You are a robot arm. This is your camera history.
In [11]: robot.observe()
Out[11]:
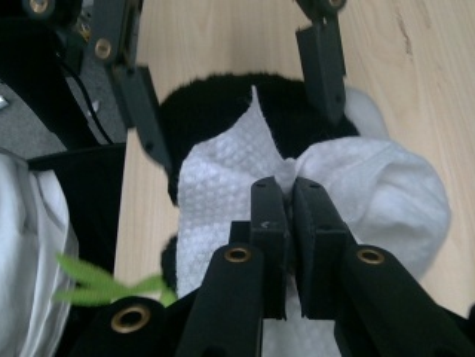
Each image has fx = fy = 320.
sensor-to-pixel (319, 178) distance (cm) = 12
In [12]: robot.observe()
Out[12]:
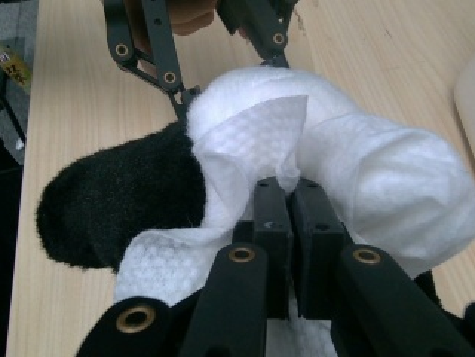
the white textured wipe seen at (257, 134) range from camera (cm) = 11
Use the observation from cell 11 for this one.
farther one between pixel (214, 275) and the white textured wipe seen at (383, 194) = white textured wipe seen at (383, 194)
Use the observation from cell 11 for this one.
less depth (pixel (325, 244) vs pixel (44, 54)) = pixel (325, 244)
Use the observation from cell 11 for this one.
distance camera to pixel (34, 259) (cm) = 31
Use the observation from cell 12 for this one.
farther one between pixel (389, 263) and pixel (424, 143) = pixel (424, 143)
